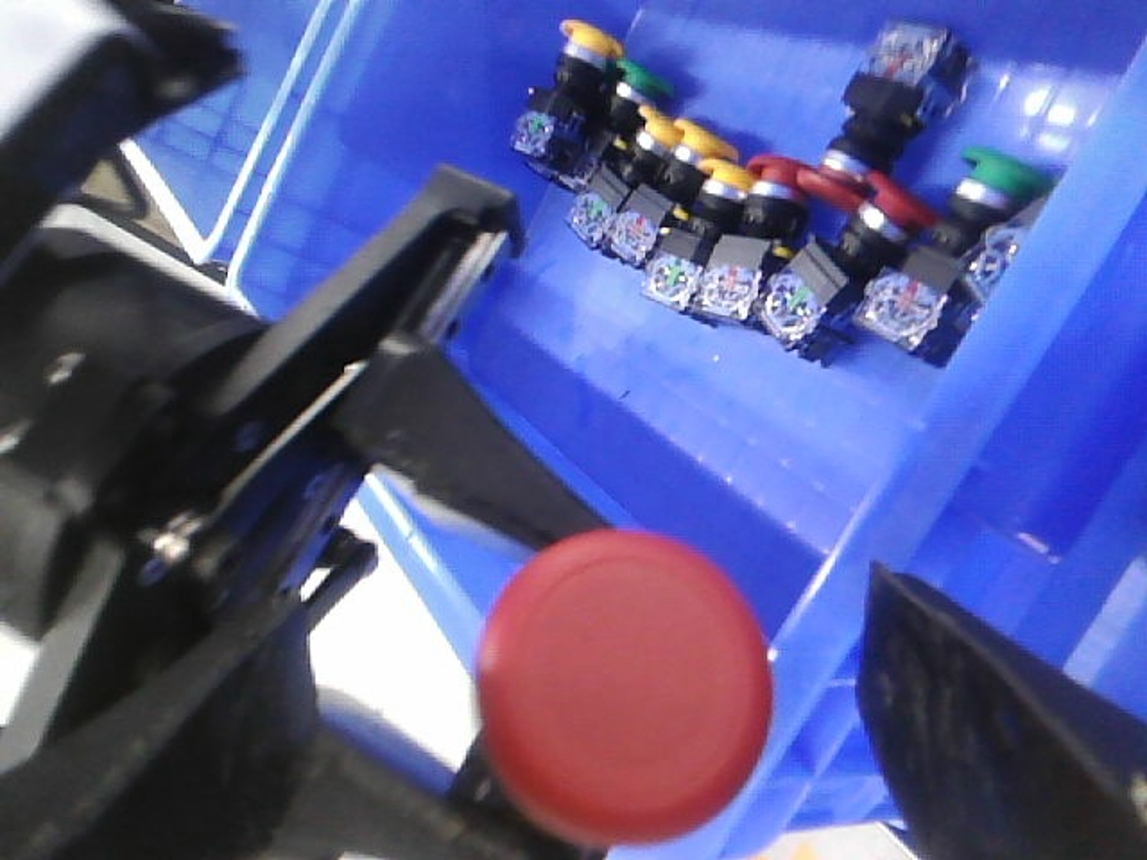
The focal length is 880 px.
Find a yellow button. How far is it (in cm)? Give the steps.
Position in the image: (699, 138)
Edges: (675, 125), (732, 160)
Span in pixels = √((732 - 675)² + (160 - 125)²) = 67 px
Actual span ≈ 3.5 cm
Distance = focal length × actual span / span in pixels = 880 × 3.5 / 67 = 46.0 cm
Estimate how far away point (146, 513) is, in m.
0.133
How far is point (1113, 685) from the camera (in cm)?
14.0
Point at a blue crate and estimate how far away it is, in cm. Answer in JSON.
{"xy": [990, 473], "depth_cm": 17.1}
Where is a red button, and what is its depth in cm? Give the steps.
Position in the image: (628, 681)
Edges: (481, 704), (768, 668)
Span in pixels = √((768 - 481)² + (704 - 668)²) = 289 px
Actual span ≈ 3.3 cm
Distance = focal length × actual span / span in pixels = 880 × 3.3 / 289 = 10.0 cm
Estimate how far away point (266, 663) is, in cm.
10.0
